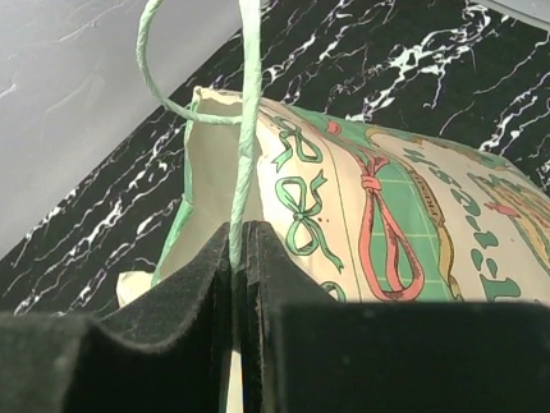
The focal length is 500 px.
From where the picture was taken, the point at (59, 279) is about 606 mm away.
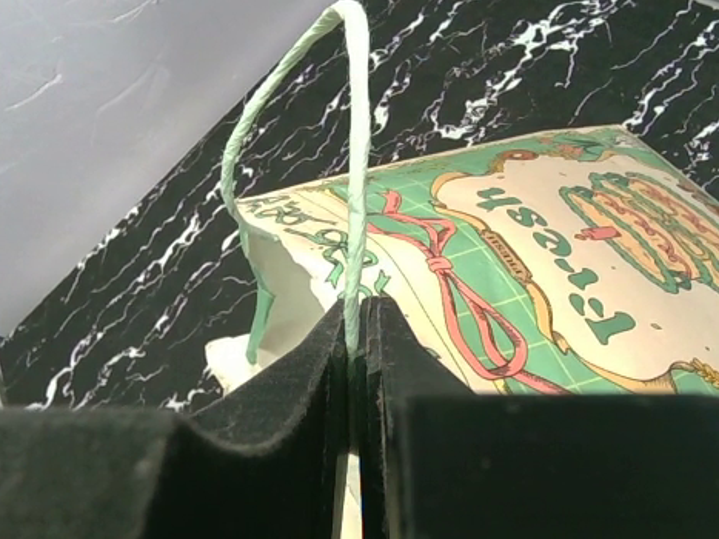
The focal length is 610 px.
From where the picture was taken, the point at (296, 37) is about 694 mm away.
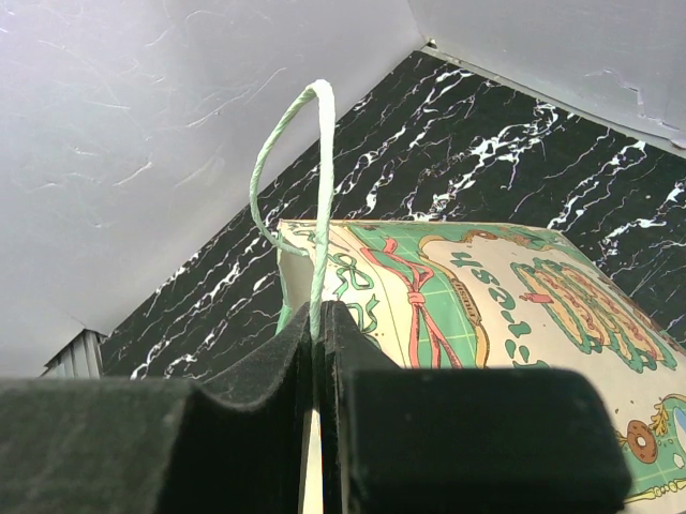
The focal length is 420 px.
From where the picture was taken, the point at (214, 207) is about 677 mm away.
